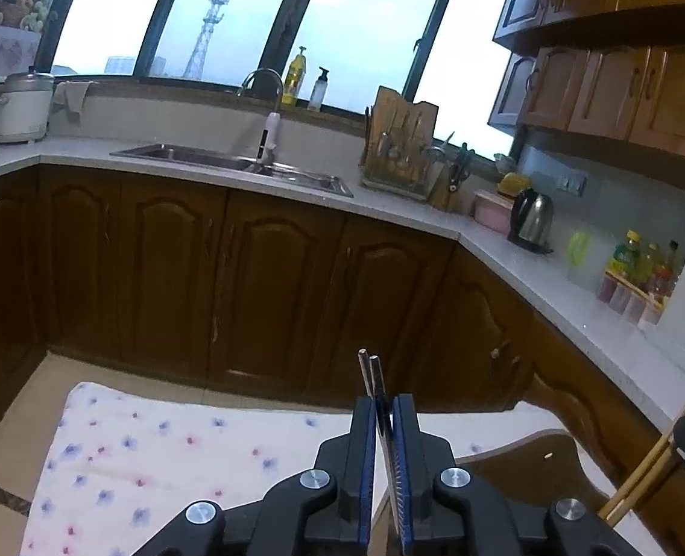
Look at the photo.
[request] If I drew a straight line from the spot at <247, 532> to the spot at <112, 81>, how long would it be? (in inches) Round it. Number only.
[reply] 72
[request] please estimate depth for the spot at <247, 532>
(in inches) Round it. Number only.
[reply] 2
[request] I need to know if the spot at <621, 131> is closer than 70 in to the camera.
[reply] Yes.
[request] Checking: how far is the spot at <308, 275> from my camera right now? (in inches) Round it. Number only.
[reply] 43
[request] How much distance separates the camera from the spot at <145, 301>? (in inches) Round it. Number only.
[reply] 42
